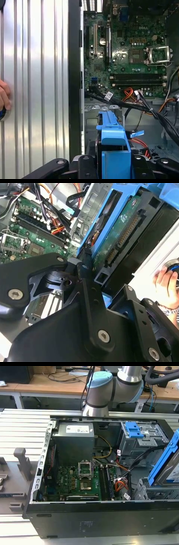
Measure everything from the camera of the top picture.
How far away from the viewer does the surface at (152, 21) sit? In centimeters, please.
41.7
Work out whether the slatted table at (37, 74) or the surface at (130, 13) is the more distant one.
slatted table at (37, 74)
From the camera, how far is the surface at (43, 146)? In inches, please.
17.5
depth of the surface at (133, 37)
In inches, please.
16.5
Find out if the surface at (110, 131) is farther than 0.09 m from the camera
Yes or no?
yes
